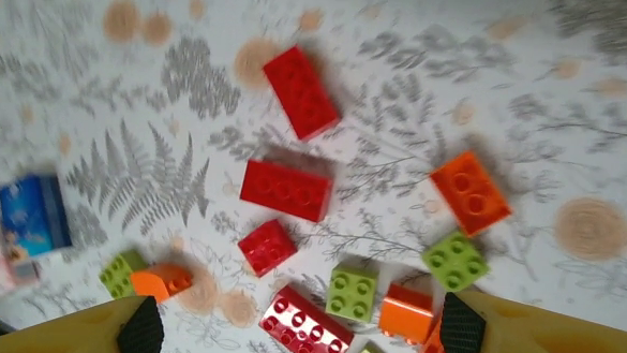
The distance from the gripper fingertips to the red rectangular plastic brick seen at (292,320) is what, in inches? ~8.9 inches
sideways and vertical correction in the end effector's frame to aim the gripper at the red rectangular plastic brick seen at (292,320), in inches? left by 0.1 inches and down by 6.5 inches
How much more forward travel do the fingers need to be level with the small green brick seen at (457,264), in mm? ~144 millimeters
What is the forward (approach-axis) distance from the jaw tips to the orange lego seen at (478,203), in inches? ~6.2 inches
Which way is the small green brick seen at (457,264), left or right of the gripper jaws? right
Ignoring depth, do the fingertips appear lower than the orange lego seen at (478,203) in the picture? yep
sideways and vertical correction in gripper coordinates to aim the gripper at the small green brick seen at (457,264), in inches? right by 4.1 inches and down by 4.2 inches
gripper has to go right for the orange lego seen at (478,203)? yep
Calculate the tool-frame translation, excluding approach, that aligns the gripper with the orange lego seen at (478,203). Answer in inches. right by 4.5 inches and down by 2.7 inches
